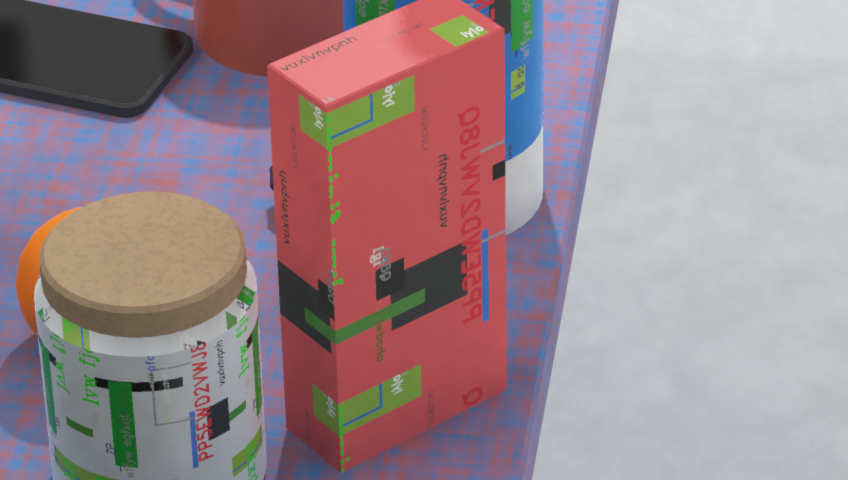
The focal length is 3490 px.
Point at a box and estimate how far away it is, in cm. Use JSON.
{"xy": [390, 227], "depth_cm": 137.8}
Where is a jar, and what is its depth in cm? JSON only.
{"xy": [150, 343], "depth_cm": 134.0}
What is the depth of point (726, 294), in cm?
292.9
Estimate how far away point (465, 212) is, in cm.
140.3
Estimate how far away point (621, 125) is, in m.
3.139
